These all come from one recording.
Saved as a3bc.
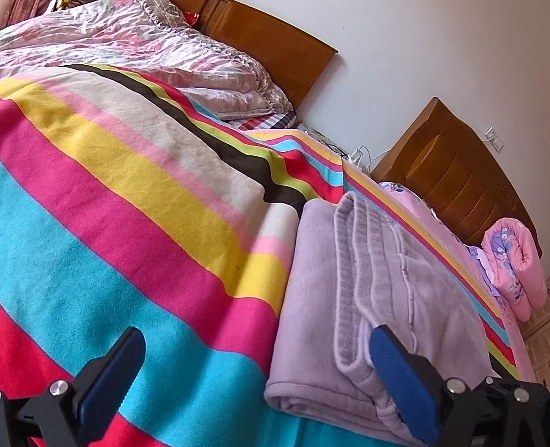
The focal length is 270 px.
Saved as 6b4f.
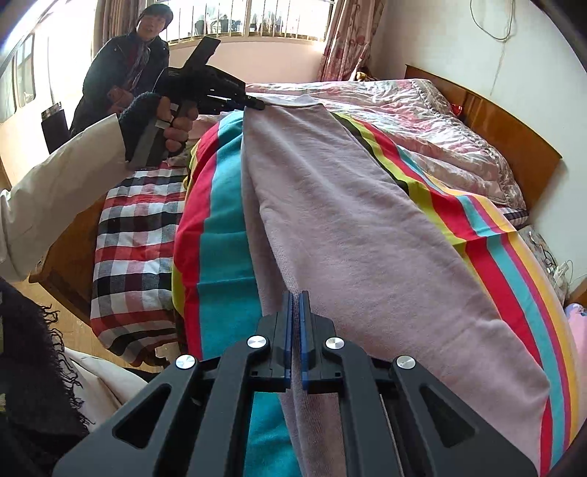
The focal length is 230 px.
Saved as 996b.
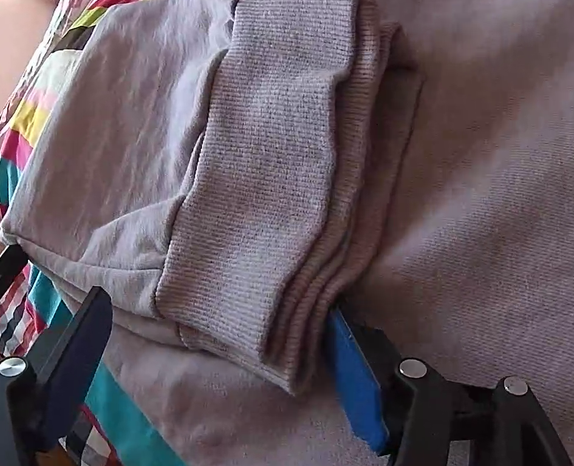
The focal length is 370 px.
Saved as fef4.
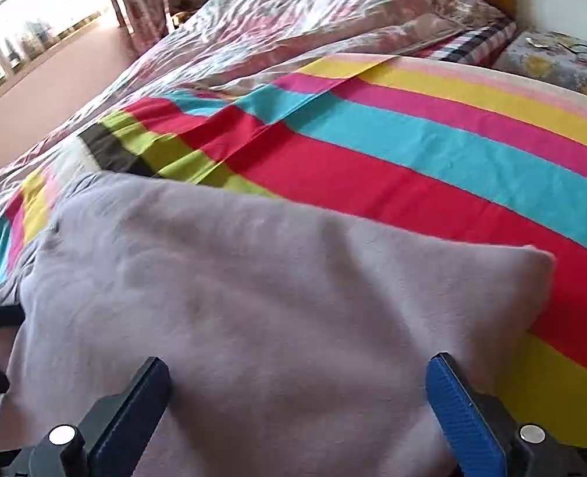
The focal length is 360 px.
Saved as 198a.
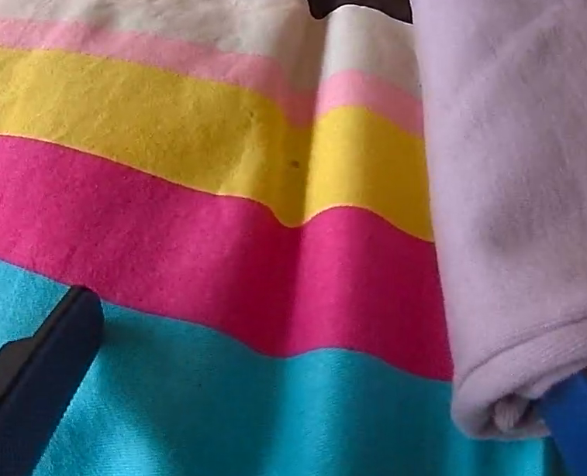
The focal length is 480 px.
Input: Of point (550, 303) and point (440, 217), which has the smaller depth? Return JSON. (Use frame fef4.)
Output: {"result": "point (550, 303)"}
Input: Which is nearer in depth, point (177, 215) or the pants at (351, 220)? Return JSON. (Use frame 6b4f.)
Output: {"result": "pants at (351, 220)"}
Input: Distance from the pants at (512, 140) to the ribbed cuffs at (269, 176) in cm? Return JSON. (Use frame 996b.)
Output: {"result_cm": 8.5}
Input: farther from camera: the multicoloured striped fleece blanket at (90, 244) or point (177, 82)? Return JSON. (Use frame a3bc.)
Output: {"result": "point (177, 82)"}
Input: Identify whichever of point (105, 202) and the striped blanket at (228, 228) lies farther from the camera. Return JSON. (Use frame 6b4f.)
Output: {"result": "point (105, 202)"}
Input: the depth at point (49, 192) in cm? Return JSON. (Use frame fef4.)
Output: {"result_cm": 39.8}
